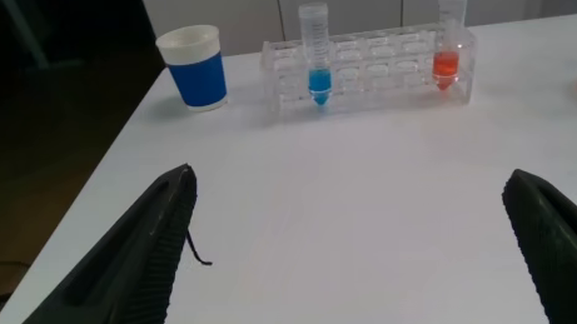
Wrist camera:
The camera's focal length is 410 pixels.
how long is the blue-banded paper cup at pixel <189, 50>
Answer in centimetres. Just the number.
Answer:
10.8
